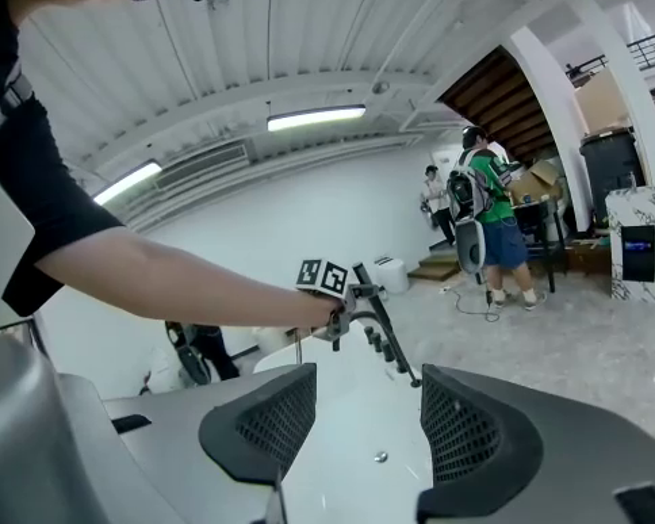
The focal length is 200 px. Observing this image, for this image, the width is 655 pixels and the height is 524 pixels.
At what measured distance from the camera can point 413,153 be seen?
3.752 m

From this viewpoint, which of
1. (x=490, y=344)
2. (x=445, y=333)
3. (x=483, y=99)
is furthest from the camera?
(x=483, y=99)

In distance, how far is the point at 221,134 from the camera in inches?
89.15

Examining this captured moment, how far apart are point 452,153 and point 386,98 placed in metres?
2.602

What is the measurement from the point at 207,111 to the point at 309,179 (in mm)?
1960

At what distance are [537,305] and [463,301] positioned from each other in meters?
0.821

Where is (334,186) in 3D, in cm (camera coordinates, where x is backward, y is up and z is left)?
(-345.0, 131.1, -10.3)

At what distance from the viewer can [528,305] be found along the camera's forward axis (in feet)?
3.910

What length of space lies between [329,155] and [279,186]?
37.24 inches

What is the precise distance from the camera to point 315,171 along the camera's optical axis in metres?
3.391

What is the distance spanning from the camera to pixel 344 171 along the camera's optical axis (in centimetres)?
348.1

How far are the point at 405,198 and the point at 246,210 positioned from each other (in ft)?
9.374

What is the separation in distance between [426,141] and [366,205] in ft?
7.318

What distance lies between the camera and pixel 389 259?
3502 mm

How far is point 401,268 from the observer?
302.3 centimetres

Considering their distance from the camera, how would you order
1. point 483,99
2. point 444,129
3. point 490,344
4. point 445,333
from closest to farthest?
point 490,344 → point 445,333 → point 483,99 → point 444,129

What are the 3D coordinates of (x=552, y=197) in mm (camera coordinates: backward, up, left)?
(-1201, 675, -2126)

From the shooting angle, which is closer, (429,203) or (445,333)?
(445,333)

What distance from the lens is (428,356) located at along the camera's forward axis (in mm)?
1417

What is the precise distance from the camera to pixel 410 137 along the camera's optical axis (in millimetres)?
3262

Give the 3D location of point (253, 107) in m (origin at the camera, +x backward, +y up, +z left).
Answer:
(-2.030, 1.733, 0.901)

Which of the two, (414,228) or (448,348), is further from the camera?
(414,228)

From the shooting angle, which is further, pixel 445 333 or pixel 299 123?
pixel 299 123
